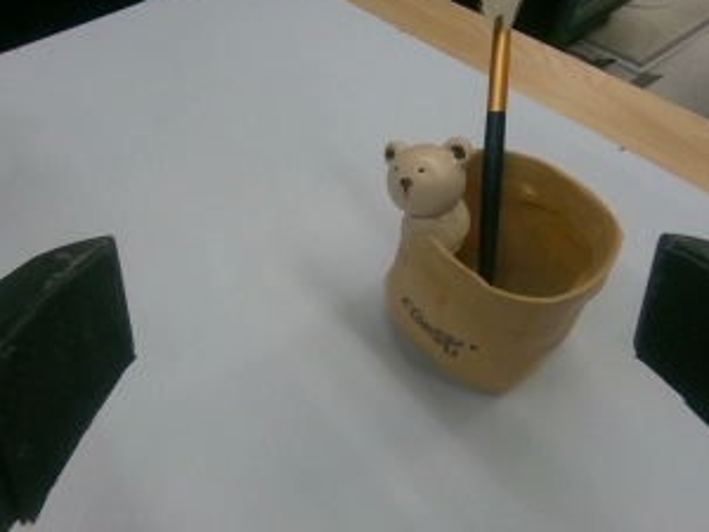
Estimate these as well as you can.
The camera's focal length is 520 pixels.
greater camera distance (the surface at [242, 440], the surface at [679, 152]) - the surface at [679, 152]
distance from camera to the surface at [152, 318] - 0.258 m
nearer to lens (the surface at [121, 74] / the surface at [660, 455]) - the surface at [660, 455]
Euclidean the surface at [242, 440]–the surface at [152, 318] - 0.083 m
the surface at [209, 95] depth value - 0.374 m
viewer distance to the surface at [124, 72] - 0.396 m
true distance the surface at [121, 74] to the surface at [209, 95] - 0.081 m
